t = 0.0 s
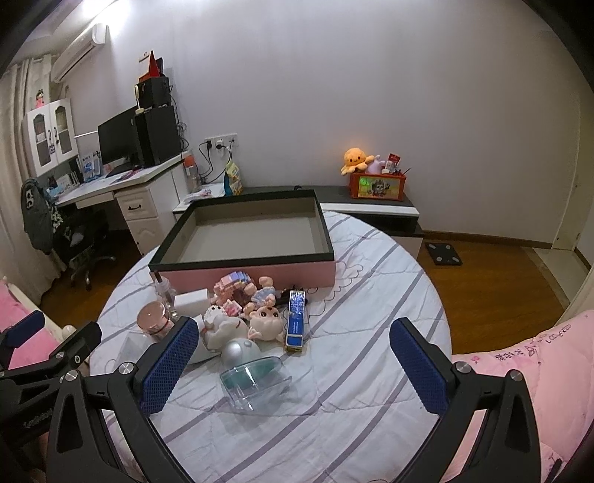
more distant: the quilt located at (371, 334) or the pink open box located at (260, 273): the pink open box
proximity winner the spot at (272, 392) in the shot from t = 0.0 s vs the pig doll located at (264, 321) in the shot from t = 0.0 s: the spot at (272, 392) in the shot from t = 0.0 s
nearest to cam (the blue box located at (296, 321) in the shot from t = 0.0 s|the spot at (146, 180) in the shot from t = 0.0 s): the blue box located at (296, 321) in the shot from t = 0.0 s
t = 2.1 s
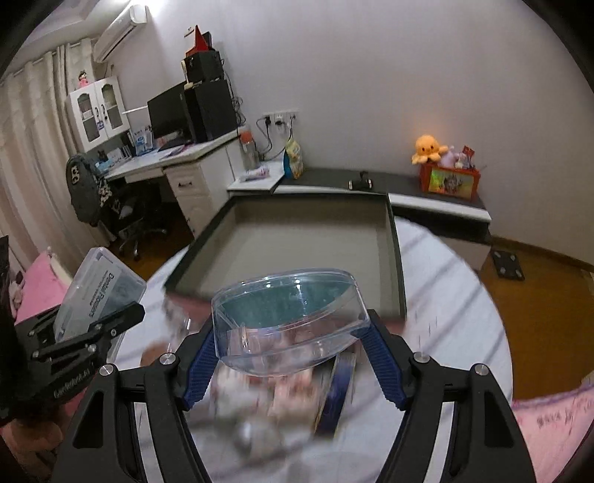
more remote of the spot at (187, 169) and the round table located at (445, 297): the spot at (187, 169)
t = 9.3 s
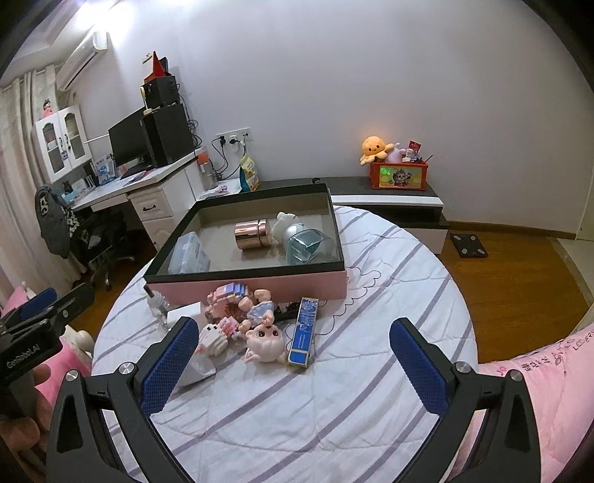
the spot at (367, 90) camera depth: 101.8 centimeters
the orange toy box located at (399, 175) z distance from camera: 110.7 centimeters
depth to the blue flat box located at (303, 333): 23.1 centimeters
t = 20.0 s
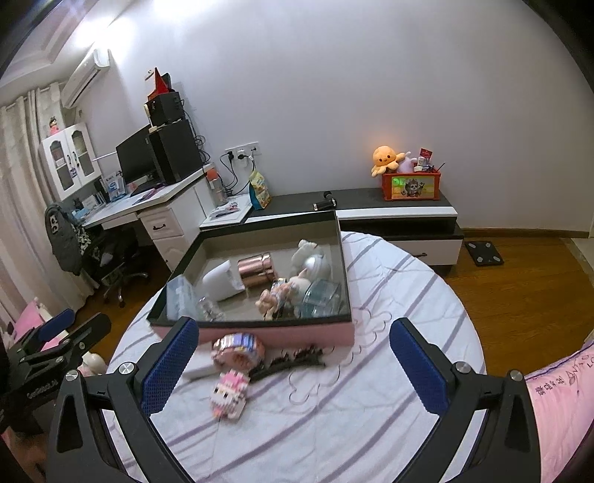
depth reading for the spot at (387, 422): 16.3 centimeters
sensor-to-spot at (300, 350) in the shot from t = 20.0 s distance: 25.2 centimeters
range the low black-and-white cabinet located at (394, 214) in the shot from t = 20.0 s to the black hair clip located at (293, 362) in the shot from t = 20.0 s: 99.1 centimeters
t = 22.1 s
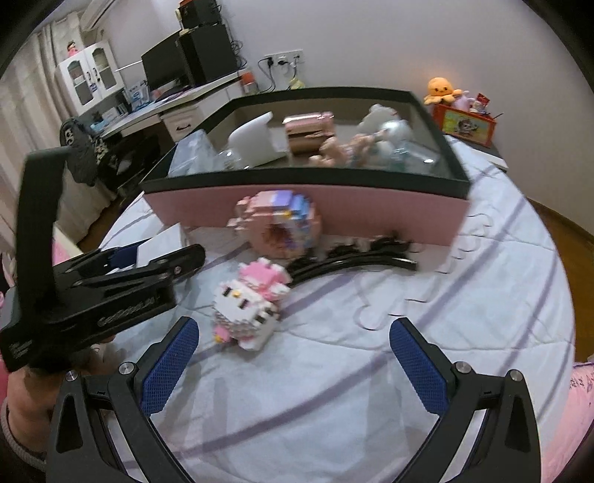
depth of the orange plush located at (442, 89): 67.9 centimeters
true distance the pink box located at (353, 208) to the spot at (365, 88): 23.6 centimeters
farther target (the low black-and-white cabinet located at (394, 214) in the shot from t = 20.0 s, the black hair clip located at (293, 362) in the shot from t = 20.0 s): the low black-and-white cabinet
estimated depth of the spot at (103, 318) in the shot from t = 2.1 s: 12.0 centimeters
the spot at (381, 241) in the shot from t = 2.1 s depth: 33.4 centimeters
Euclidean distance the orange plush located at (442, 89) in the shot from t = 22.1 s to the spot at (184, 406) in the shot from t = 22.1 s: 128.5 centimeters
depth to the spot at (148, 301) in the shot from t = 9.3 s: 25.2 centimeters
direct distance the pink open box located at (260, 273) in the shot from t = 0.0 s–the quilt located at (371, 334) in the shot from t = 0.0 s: 16.5 centimeters
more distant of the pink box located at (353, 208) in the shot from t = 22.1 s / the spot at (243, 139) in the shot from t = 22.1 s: the spot at (243, 139) in the shot from t = 22.1 s
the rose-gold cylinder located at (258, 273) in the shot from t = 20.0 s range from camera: 34.0 centimeters
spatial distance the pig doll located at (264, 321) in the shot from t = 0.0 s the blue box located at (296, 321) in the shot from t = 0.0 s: 3.9 centimeters
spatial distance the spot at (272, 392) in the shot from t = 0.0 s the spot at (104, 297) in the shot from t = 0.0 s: 175.5 centimeters
